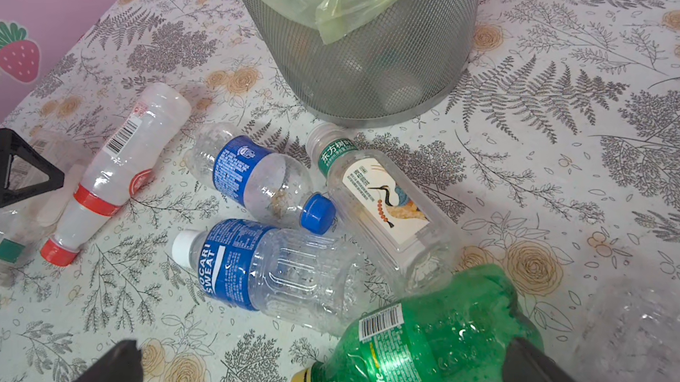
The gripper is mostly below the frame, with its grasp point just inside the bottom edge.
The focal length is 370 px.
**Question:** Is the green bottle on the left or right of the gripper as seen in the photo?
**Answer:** right

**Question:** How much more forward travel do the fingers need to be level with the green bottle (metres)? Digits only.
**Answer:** 0.078

